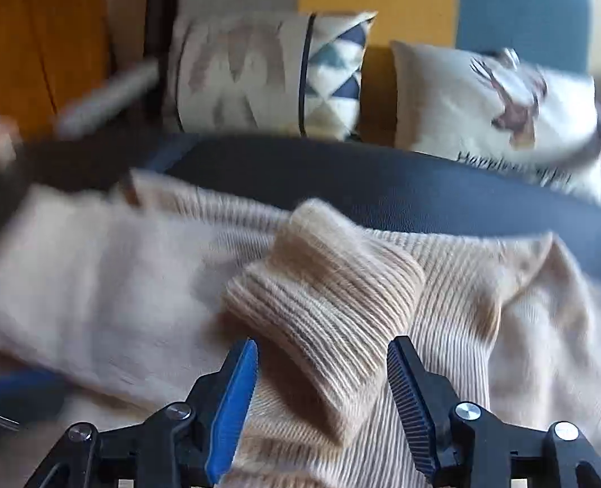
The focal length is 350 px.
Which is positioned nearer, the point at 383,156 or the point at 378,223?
the point at 378,223

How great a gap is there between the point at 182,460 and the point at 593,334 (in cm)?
24.7

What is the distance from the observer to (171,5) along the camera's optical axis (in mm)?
804

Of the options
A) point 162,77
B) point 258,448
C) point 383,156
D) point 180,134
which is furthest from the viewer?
point 162,77

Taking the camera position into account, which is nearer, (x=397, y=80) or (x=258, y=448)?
(x=258, y=448)

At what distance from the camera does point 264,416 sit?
13.8 cm

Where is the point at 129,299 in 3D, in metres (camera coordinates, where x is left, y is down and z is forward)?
(0.099, 0.031, 0.180)

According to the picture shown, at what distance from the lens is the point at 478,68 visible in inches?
22.60

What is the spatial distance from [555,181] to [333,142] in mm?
540

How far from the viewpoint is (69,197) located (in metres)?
0.323

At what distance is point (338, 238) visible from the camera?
0.173 m

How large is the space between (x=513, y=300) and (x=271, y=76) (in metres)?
0.669

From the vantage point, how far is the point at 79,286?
0.655ft

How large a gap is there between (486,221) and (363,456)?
0.725ft

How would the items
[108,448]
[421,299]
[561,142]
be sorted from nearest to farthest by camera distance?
[108,448]
[421,299]
[561,142]

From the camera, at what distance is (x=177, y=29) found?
2.456 ft

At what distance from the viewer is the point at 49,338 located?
0.163 meters

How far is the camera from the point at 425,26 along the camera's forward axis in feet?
2.105

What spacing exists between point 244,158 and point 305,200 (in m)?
0.099

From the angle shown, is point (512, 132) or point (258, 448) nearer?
point (258, 448)

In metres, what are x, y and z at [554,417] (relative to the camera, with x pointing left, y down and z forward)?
(-0.137, 0.094, 0.133)

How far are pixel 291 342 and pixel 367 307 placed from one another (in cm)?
3.8

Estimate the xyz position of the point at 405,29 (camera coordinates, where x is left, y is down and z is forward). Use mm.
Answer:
(-231, -495, 657)
